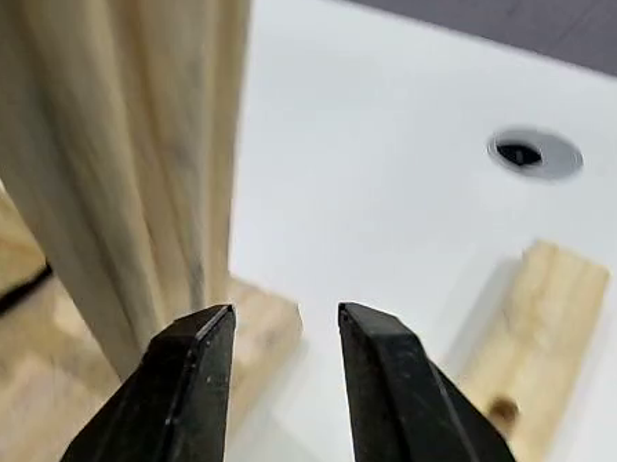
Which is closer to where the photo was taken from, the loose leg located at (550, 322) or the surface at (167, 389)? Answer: Looks like the surface at (167, 389).
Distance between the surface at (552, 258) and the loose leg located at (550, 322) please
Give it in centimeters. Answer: About 3.7 cm, straight-line.
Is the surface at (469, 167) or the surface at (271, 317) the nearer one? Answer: The nearer one is the surface at (271, 317).
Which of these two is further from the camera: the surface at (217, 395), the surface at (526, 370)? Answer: The farther one is the surface at (526, 370).
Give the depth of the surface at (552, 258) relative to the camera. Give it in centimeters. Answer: Depth: 20.0 cm.
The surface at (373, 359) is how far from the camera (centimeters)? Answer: Estimated at 6.9 cm.
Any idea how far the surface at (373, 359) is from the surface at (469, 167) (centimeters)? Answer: Somewhere around 23.5 cm.
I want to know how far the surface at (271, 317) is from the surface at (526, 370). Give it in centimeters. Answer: About 10.3 cm.
